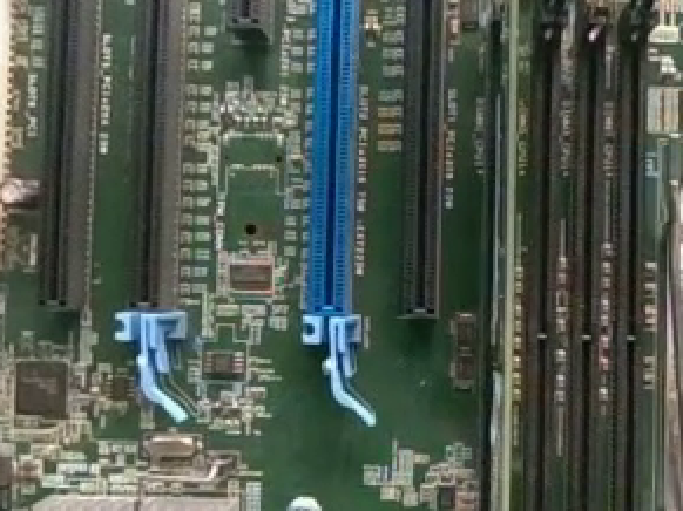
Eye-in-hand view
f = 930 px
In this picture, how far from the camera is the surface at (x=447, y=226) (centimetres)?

About 21.8 centimetres.

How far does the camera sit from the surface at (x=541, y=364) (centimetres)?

The depth is 21.2 centimetres.

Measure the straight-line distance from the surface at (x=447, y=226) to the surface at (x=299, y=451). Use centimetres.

6.3 centimetres

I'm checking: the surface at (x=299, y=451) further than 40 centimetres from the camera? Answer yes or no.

no

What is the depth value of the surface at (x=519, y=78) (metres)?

0.215 metres or so.

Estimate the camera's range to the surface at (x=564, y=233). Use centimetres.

Roughly 21.3 centimetres.

